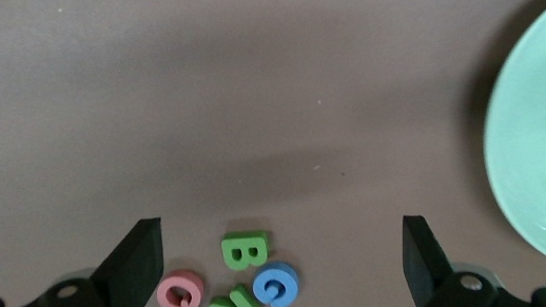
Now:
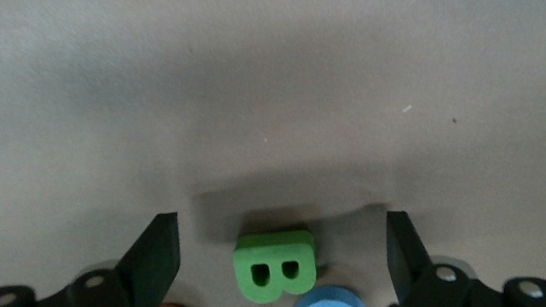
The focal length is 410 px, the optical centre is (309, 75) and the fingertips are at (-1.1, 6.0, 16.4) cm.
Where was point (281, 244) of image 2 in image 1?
[247, 238]
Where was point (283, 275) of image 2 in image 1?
[249, 255]
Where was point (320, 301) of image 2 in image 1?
[270, 269]
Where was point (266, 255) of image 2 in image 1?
[239, 244]
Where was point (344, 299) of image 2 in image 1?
[283, 269]
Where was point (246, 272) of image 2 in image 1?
[228, 253]
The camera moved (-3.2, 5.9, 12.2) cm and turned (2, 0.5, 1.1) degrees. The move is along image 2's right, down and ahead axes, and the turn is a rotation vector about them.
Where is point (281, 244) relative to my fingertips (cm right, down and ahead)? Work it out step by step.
Match in image 1: (247, 238)
Lens distortion: small
Without the rotation = (247, 238) rotated by (-2, -0.5, -1.1) degrees = (246, 256)
Shift in x = 246 − 281 = -35 px
Pixels from centre = 246 − 309 = -63 px
Depth = (focal length × move right − pixels from centre × move ahead) ÷ shift = (410 × (-3.2) − (-63) × 12.2) ÷ (-35) = (-1312 − (-768.6)) ÷ (-35) = -543.4 ÷ (-35) = 15.5 cm
Right of the camera = (x − centre x) × depth ÷ focal length = (281 − 309) × 15.5 ÷ 410 = -1.1 cm
Down from the camera = (y − centre y) × depth ÷ focal length = (244 − 75) × 15.5 ÷ 410 = 6.4 cm
From the fingertips = (right, down, depth) − fingertips = (-1.1, 6.4, 15.5) − (-1.1, 6.0, 16.4) = (0.0, 0.4, -0.9) cm
If I closed now, would that point be between the fingertips? yes
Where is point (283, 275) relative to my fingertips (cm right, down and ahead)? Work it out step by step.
Match in image 1: (249, 255)
Lens distortion: small
Without the rotation = (249, 255) rotated by (-2, -0.5, -1.1) degrees = (248, 274)
Shift in x = 248 − 283 = -35 px
Pixels from centre = 248 − 309 = -61 px
Depth = (focal length × move right − pixels from centre × move ahead) ÷ shift = (410 × (-3.2) − (-61) × 12.2) ÷ (-35) = (-1312 − (-744.2)) ÷ (-35) = -567.8 ÷ (-35) = 16.2 cm
Right of the camera = (x − centre x) × depth ÷ focal length = (283 − 309) × 16.2 ÷ 410 = -1.0 cm
Down from the camera = (y − centre y) × depth ÷ focal length = (275 − 75) × 16.2 ÷ 410 = 7.9 cm
From the fingertips = (right, down, depth) − fingertips = (-1.0, 7.9, 16.2) − (-1.1, 6.0, 16.4) = (0.1, 1.9, -0.2) cm
If I closed now, would that point be between the fingertips? no
